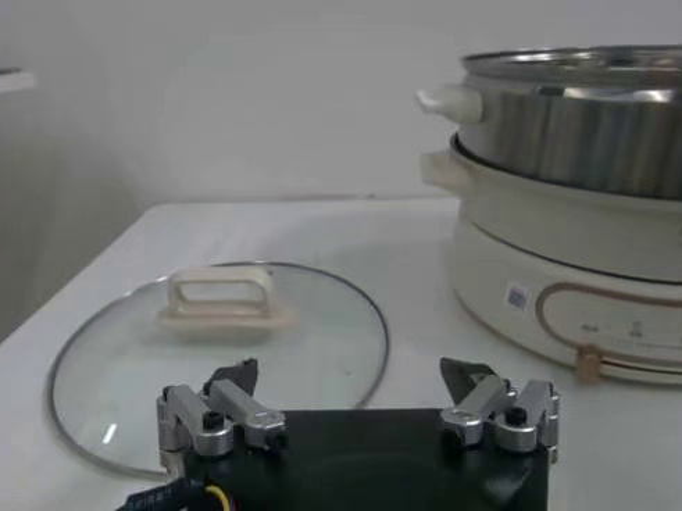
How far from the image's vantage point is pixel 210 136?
698mm

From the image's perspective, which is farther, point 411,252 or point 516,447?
point 411,252

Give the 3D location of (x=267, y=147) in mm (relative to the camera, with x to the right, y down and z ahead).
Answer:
(-115, -166, 705)

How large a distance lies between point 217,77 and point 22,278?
1.716 feet

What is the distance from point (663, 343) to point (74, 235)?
0.826 m

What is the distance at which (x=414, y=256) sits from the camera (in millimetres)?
549

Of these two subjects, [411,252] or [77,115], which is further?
[77,115]

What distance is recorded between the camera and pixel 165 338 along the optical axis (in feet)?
1.327

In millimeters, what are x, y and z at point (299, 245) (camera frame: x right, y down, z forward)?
(-54, -13, 585)

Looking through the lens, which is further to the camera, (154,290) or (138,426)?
(154,290)

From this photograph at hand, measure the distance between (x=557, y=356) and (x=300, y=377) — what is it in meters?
0.197

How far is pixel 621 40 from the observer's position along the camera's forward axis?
2.070 feet

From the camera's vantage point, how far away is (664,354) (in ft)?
1.029

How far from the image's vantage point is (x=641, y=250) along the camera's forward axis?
11.46 inches

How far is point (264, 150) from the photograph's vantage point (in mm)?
707

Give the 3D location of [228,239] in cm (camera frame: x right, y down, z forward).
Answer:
(-15.0, -2.1, 60.3)

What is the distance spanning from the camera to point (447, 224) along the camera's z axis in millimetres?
635

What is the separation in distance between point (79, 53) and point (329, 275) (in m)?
0.505

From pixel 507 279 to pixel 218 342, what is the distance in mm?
249

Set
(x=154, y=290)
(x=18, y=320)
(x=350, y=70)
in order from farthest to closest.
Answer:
(x=18, y=320)
(x=350, y=70)
(x=154, y=290)

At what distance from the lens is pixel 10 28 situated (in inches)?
24.94

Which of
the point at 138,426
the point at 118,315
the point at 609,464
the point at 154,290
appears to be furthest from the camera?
the point at 154,290

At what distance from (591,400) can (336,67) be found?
52.5 cm
